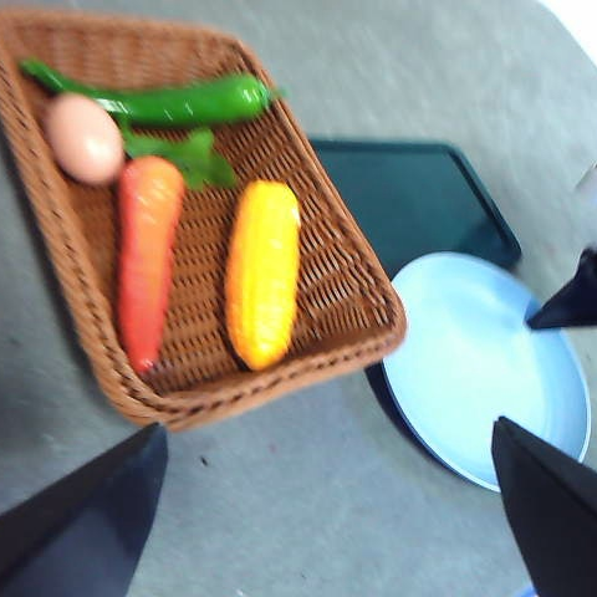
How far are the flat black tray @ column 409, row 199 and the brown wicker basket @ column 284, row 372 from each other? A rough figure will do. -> Roughly 29 cm.
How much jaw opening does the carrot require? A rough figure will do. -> Roughly 3 cm.
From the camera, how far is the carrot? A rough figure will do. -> Roughly 33 cm.
